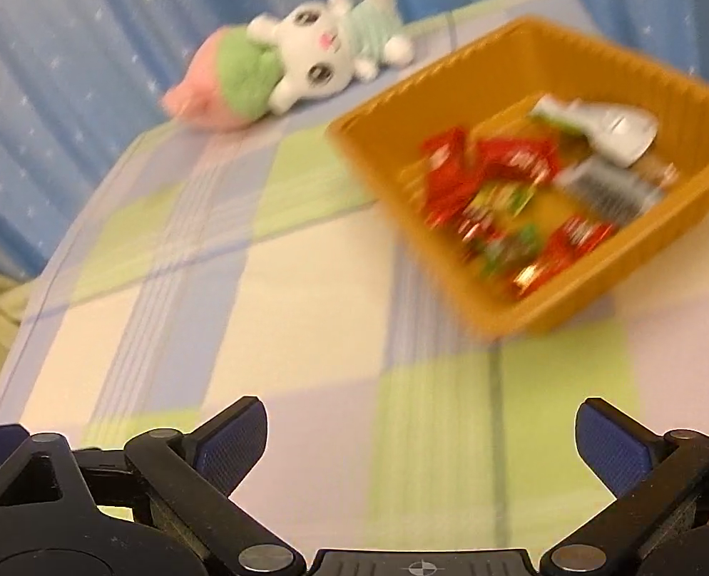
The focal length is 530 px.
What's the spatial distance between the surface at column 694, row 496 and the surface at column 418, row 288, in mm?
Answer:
~297 millimetres.
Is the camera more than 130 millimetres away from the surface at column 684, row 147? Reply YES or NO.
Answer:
YES.
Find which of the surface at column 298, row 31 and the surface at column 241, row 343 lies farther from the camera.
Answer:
The surface at column 298, row 31.
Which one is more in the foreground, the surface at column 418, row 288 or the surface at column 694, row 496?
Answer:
The surface at column 694, row 496.
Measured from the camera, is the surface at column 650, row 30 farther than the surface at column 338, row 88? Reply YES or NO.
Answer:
YES.
